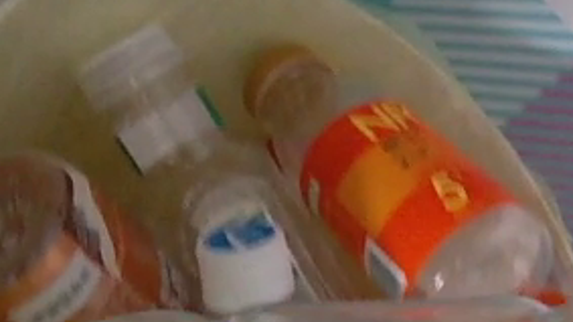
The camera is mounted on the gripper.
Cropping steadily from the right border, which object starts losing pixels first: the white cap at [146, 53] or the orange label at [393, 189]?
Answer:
the orange label
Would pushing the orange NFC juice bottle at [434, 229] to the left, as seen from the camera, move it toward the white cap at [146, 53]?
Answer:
yes
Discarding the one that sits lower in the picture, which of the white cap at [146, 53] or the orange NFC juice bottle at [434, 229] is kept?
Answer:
the white cap
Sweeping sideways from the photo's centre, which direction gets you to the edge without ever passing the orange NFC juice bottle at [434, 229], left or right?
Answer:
left
